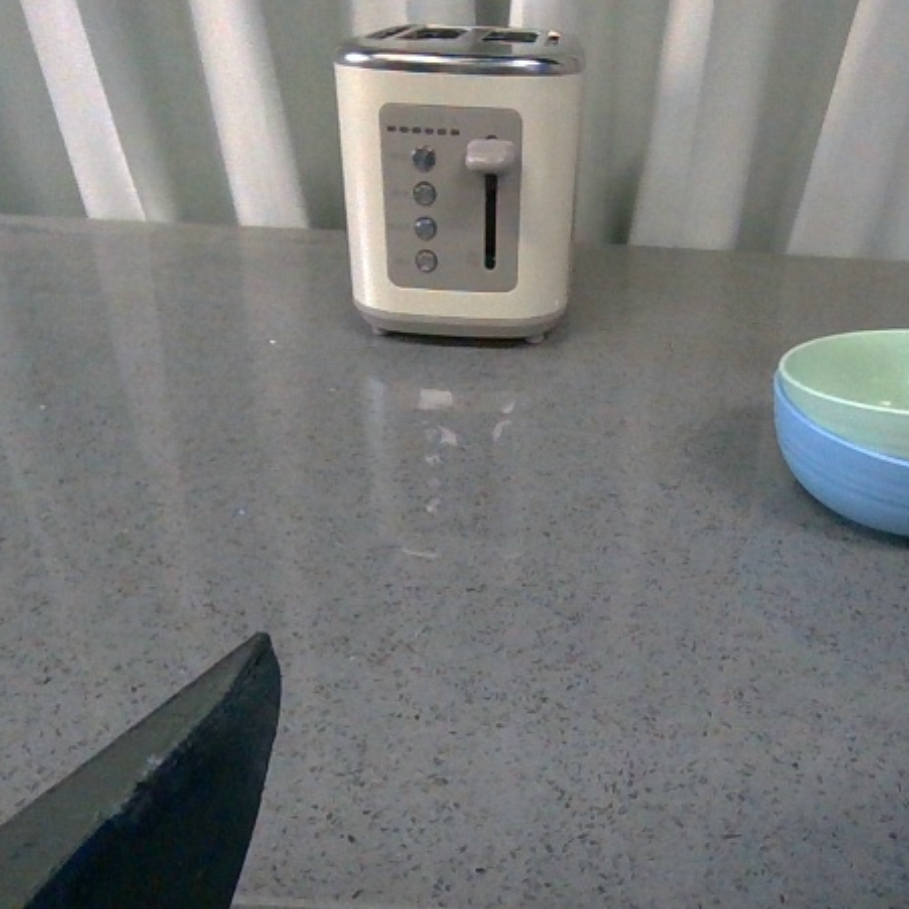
the blue bowl at pixel 891,494 lateral offset from jaws (metres; count right as positive):
0.148
the blue bowl at pixel 891,494 ahead of fingertips along the gripper's axis (metres):
0.224
